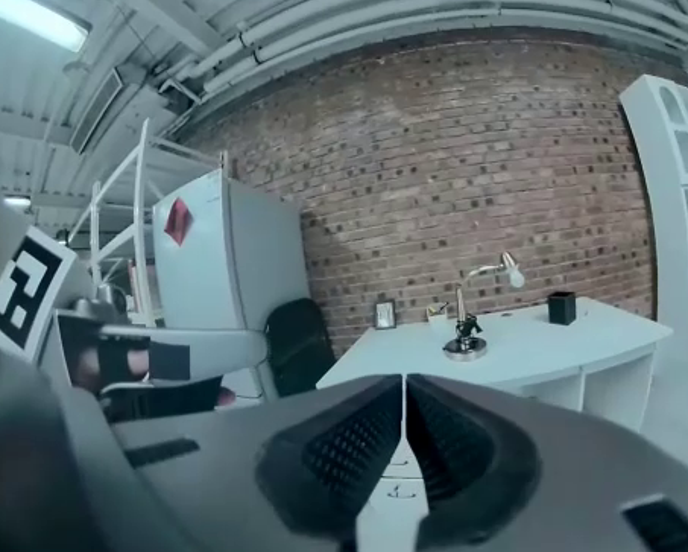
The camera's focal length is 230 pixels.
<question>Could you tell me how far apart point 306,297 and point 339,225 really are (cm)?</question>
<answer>43.3 cm.</answer>
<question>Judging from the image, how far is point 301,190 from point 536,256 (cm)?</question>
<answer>138.4 cm.</answer>
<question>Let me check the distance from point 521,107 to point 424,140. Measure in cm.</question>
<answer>61.3 cm.</answer>
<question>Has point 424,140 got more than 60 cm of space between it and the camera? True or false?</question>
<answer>True.</answer>
